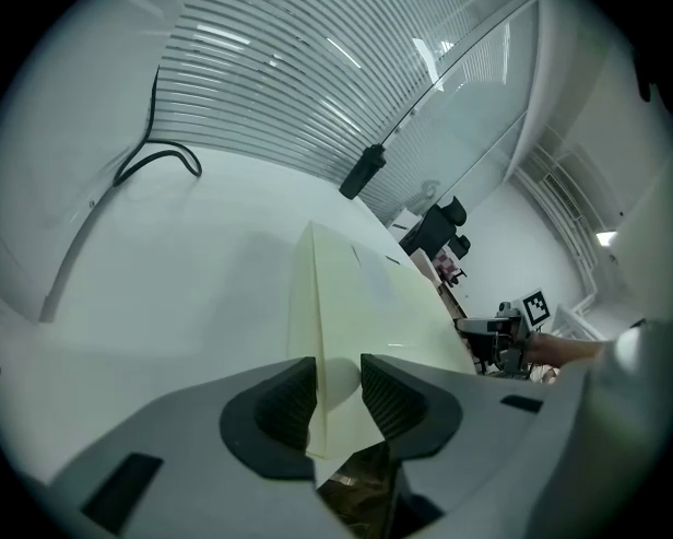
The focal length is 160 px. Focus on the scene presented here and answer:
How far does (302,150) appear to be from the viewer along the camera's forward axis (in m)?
0.453

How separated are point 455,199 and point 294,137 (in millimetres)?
1383

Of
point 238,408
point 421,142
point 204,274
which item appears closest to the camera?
point 238,408

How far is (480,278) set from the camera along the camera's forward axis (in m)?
2.660

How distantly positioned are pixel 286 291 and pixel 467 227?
12.146ft

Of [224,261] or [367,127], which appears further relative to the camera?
[367,127]

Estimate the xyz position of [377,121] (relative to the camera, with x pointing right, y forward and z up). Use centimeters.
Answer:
(15.2, 48.2, 54.4)

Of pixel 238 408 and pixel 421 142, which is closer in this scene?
pixel 238 408

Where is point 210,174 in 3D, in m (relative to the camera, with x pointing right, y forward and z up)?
(-0.239, 0.243, 0.182)

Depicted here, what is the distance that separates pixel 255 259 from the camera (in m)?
0.203

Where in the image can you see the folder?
(355,297)

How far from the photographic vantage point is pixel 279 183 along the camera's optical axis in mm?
367

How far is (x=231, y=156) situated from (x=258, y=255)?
1.053 feet

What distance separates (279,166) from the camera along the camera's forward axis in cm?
43.5

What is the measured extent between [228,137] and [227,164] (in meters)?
0.105

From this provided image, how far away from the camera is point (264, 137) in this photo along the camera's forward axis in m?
0.361

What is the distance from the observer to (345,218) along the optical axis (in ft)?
1.523

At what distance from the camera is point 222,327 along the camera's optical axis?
134 mm
